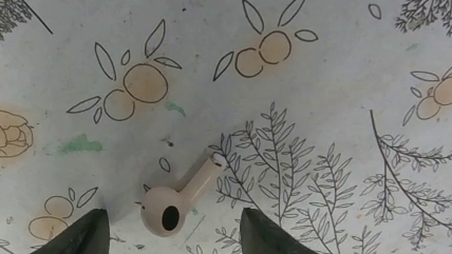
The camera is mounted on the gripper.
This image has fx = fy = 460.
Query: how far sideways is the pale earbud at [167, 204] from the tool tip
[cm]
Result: 0.2 to the left
